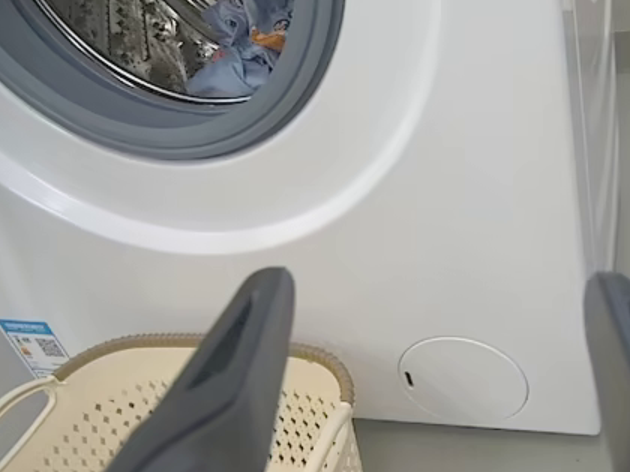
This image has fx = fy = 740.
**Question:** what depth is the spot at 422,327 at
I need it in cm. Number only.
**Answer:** 57.0

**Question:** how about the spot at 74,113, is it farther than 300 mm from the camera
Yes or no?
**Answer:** Yes

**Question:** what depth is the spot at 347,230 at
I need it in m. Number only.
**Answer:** 0.535

